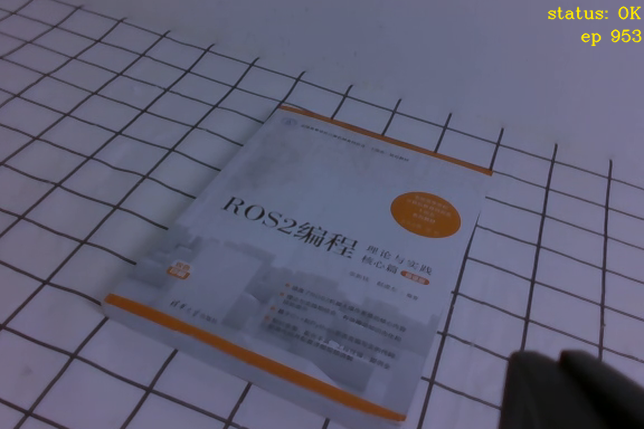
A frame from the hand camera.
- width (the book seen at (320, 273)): 7.4in
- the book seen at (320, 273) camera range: 17.5in
